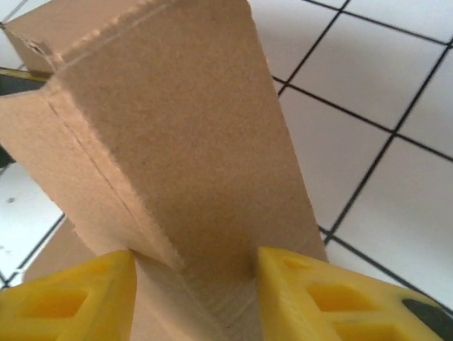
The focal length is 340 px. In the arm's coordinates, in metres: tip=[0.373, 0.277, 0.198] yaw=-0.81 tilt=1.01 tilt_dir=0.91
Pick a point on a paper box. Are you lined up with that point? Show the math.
Paper box: pixel (170, 85)
Spot straight below the gripper: (194, 267)
Gap right in the image ≈ 0.007 m, ignoring height (the point only appears left of the landing spot because of the viewpoint)
Gap up in the image ≈ 0.025 m
Image right, in the arm's axes = (cos(yaw), sin(yaw)) = (cos(-0.81), sin(-0.81)) = (0.689, -0.724)
Image up, in the arm's axes = (-sin(yaw), cos(yaw)) = (0.724, 0.689)
Move = gap right × image right + gap up × image up = 0.007 × (0.689, -0.724) + 0.025 × (0.724, 0.689) = (0.023, 0.012) m
Target = tip + move = (0.373, 0.277) + (0.023, 0.012) = (0.396, 0.289) m
Distance to move = √(0.023² + 0.012²) = 0.026 m
Lined up (within 0.02 m)? 0.026 ≥ 0.02, so no
